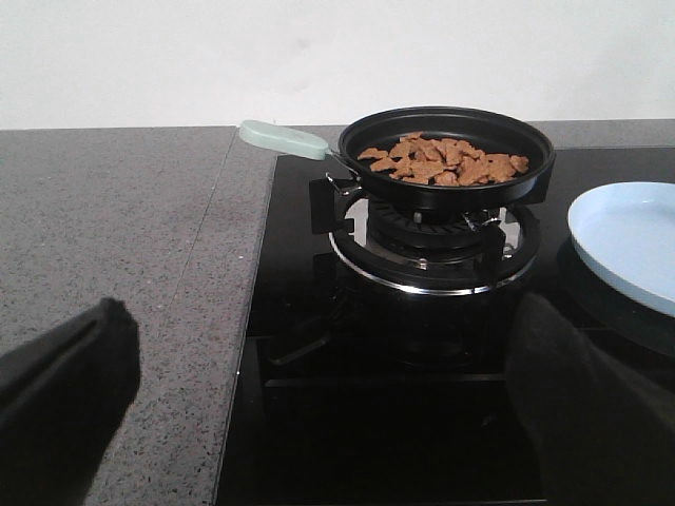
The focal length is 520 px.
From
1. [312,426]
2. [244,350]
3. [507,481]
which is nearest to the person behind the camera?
[507,481]

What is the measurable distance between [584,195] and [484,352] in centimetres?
20.6

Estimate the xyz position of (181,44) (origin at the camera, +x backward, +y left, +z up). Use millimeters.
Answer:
(-623, 187, 221)

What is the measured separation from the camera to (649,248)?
0.429 metres

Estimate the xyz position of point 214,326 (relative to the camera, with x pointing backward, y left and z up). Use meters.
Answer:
(-0.367, 0.088, -0.068)

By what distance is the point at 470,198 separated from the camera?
345 mm

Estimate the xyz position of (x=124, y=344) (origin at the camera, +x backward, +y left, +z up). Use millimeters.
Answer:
(-89, 36, -20)

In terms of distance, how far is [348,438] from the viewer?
286mm

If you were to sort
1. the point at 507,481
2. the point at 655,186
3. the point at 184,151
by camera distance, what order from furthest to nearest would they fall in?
the point at 184,151
the point at 655,186
the point at 507,481

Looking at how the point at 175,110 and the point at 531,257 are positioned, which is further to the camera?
the point at 175,110

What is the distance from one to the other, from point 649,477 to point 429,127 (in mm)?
431

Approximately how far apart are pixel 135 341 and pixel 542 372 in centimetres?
7.3

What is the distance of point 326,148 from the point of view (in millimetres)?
372

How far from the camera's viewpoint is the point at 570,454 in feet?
0.279

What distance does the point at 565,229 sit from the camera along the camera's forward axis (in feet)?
1.518

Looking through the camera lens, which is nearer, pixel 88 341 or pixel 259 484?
pixel 88 341

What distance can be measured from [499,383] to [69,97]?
60.8 cm

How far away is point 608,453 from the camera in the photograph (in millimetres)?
78

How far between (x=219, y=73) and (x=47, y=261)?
0.320 m

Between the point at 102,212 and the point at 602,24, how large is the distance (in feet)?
1.981

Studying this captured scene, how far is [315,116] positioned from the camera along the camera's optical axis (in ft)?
2.234

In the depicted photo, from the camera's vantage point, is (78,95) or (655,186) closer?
(655,186)

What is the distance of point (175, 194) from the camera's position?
529 mm
